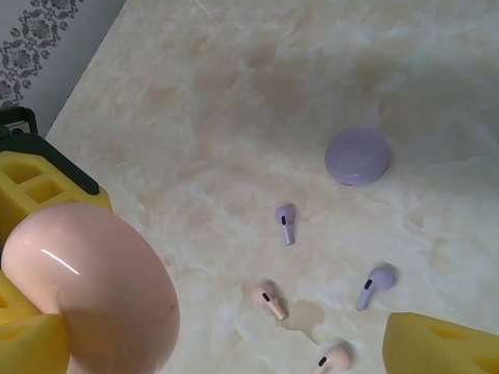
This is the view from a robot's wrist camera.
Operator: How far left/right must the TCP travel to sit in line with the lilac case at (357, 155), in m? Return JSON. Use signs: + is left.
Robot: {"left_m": -0.102}
